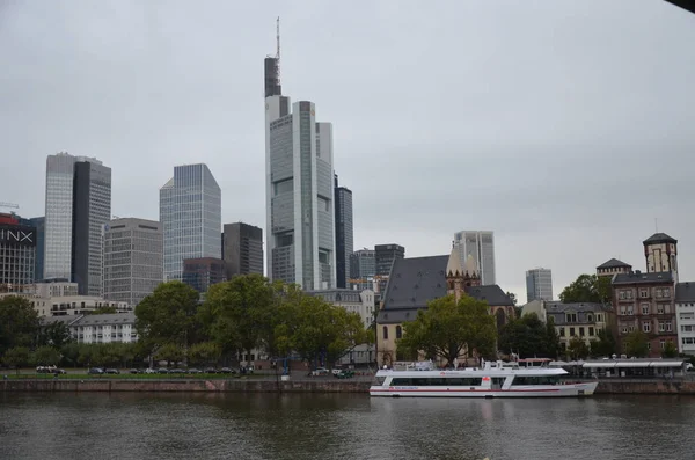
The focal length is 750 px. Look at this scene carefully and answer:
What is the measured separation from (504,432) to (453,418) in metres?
11.1

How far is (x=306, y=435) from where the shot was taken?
63.5 meters

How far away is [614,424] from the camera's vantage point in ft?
215

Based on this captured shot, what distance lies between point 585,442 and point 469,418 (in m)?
17.5

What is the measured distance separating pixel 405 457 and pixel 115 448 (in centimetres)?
2301

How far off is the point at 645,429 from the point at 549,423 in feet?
28.5

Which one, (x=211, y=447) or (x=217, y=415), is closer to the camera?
(x=211, y=447)

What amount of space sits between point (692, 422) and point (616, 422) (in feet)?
20.2

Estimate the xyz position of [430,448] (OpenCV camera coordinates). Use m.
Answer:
(6.16, 16.29, 56.03)

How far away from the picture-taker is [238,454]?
55344mm

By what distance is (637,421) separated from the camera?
66812 millimetres

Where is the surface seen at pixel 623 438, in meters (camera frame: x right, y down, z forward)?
(21.38, 16.13, 58.28)

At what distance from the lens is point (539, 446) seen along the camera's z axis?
56062 millimetres

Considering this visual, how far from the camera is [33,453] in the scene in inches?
2243

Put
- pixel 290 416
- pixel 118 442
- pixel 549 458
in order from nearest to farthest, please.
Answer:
pixel 549 458 < pixel 118 442 < pixel 290 416

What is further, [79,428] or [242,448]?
[79,428]

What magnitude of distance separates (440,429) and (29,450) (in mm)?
33873

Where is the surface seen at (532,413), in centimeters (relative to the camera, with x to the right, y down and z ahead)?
(1878, 1860, 7656)

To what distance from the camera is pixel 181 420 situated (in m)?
76.1

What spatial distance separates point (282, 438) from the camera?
6200 cm

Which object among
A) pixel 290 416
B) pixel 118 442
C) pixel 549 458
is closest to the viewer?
pixel 549 458

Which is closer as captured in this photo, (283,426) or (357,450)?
(357,450)

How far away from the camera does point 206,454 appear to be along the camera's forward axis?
55.6 m
